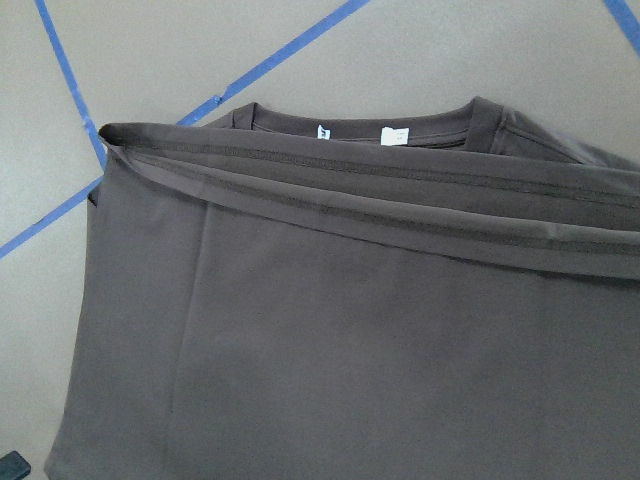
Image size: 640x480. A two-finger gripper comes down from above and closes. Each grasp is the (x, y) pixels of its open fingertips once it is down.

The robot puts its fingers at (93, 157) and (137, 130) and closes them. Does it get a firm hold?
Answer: No

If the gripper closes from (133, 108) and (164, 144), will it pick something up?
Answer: No

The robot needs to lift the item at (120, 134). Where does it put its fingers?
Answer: [[112, 167], [133, 107]]

